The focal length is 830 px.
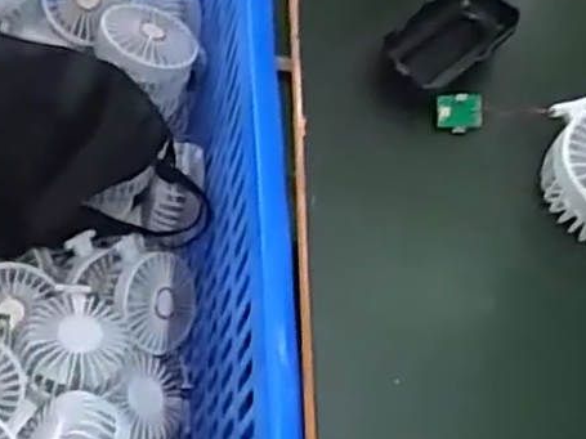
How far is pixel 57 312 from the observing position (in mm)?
625

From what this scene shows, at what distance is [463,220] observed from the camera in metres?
0.522

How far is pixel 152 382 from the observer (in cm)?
67.4

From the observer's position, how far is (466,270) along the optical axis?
1.685 ft

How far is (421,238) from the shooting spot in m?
0.530

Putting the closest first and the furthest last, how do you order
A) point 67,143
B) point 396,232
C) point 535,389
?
point 535,389 → point 396,232 → point 67,143

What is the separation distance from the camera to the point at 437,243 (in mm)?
525

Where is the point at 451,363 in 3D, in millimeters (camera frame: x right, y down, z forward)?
(96, 87, 504)

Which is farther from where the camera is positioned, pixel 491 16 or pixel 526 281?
pixel 491 16

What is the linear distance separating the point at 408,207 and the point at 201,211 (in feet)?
0.700

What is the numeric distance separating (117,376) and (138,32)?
0.979ft

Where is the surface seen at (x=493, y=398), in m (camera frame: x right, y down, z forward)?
(0.118, 0.105, 0.490)

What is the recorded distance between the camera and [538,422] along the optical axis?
18.84 inches

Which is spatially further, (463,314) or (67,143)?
(67,143)

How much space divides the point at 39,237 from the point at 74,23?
0.213 m

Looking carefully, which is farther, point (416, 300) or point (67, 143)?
point (67, 143)

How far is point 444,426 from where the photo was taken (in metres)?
0.493

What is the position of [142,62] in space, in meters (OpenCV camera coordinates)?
(-0.127, -0.132, 0.691)

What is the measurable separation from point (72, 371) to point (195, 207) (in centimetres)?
16.9

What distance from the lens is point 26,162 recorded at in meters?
0.641

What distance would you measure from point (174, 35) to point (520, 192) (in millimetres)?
354

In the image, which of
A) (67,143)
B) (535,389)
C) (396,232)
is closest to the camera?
(535,389)

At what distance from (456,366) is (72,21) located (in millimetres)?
490
